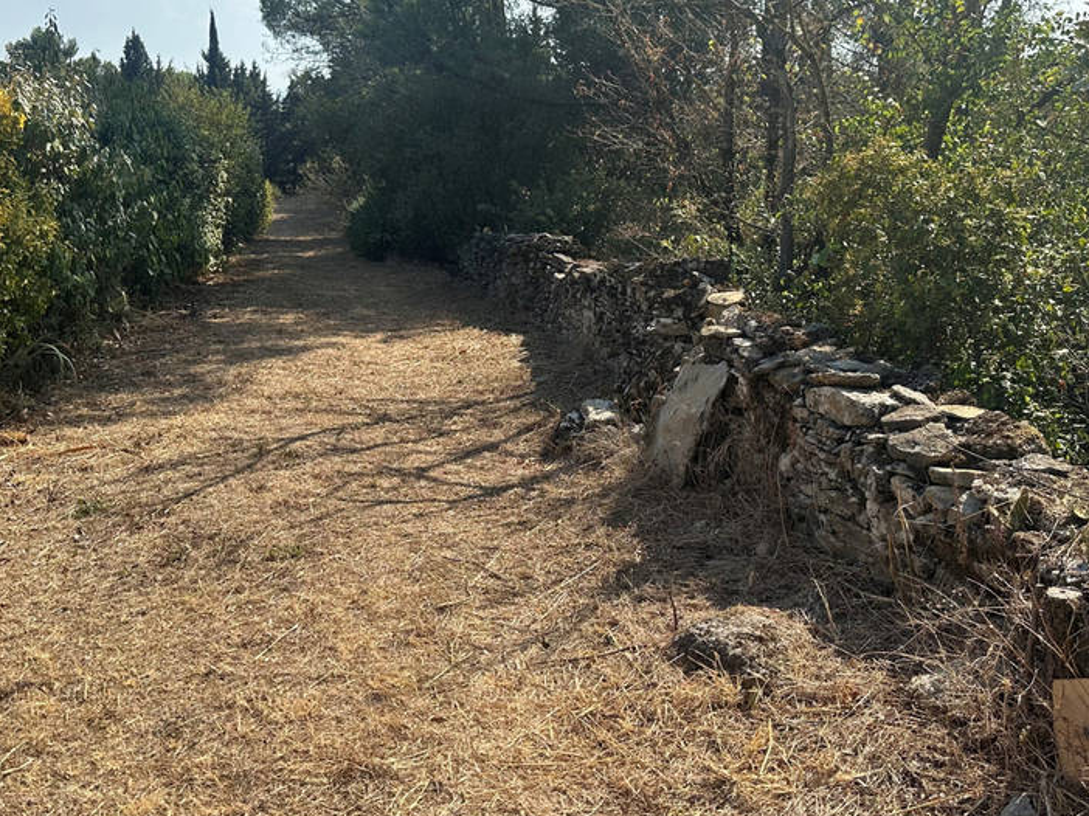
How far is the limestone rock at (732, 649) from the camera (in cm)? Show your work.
Opposite edges: (670, 640), (778, 667)
True span ≈ 37.1 cm
Span in the image = √((778 − 670)² + (667 − 640)²) = 111 px
Focal length ≈ 930 px
Distance = focal length × true span ÷ span in the image = 930 × 37.1 ÷ 111 = 310.8 cm
